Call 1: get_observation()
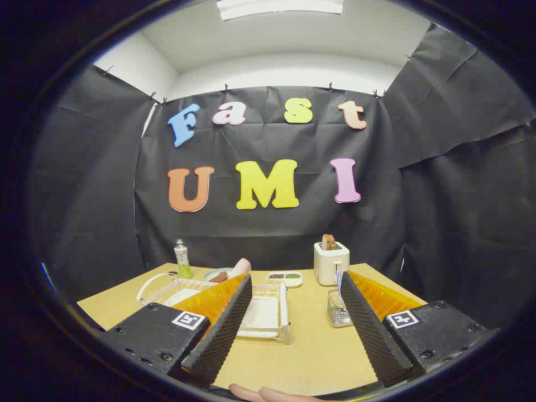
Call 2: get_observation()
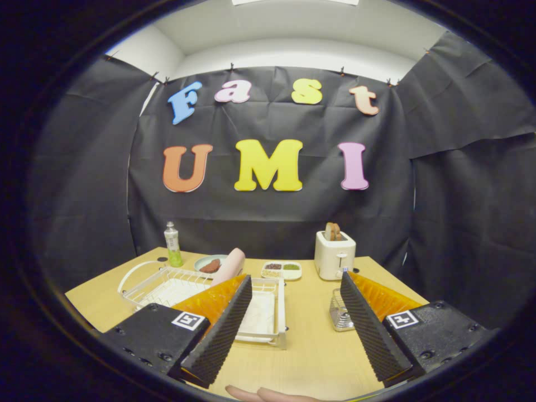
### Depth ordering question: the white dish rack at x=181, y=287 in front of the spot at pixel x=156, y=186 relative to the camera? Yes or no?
yes

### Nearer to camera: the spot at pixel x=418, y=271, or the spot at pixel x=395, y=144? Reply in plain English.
The spot at pixel x=418, y=271 is nearer the lens.

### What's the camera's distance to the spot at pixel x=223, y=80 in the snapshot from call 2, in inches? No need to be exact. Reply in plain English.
Close to 36 in.

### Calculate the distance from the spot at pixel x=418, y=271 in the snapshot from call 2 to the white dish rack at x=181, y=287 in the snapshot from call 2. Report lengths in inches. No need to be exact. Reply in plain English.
Roughly 47 in in a straight line.

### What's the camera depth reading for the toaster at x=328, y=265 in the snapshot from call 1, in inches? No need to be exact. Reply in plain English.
The depth is 24 in.

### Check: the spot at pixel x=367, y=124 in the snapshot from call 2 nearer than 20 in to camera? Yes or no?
no

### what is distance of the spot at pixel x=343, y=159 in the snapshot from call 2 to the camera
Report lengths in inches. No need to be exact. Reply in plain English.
About 35 in.

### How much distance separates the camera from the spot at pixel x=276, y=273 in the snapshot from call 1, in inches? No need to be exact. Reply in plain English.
Its depth is about 31 in.

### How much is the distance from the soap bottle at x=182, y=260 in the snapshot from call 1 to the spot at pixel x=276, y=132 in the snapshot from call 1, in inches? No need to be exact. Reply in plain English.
Estimated: 38 in.

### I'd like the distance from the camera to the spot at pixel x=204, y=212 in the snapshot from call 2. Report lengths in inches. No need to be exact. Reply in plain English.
Roughly 36 in.

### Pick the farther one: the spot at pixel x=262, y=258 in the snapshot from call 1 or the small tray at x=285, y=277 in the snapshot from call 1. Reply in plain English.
The spot at pixel x=262, y=258 in the snapshot from call 1 is the farther one.

